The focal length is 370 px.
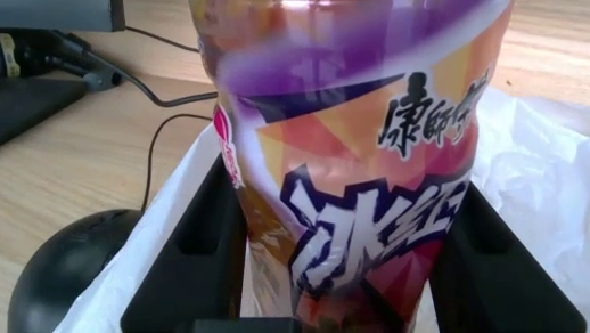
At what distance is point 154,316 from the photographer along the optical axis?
69mm

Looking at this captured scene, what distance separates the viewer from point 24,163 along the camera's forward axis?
327mm

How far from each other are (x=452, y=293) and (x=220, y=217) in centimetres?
5.6

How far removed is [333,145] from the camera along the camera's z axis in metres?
0.064

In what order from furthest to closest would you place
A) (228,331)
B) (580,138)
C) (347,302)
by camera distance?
(580,138), (347,302), (228,331)

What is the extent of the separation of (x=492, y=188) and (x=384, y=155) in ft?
0.573

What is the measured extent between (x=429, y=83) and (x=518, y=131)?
18.0 cm

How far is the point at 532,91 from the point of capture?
33.7cm

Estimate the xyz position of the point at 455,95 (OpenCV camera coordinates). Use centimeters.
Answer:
(2.7, -1.2, 6.3)

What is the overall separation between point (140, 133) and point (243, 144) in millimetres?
327

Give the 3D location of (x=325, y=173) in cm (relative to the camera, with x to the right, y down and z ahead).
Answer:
(0.5, 0.1, 6.7)

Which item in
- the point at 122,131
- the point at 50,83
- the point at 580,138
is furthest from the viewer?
the point at 50,83

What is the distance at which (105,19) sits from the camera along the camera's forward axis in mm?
280

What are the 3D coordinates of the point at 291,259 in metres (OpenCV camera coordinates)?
(-0.001, 0.020, 0.082)

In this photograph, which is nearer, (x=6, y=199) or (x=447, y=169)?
(x=447, y=169)

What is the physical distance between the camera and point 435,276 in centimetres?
9.4

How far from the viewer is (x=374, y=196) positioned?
6.9cm

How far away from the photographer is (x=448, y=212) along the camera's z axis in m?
0.080

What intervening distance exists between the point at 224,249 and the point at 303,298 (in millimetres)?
22

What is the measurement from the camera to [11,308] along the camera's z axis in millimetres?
190

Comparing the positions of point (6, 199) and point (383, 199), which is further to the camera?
point (6, 199)

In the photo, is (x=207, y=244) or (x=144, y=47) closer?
(x=207, y=244)

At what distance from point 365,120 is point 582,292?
0.188 m
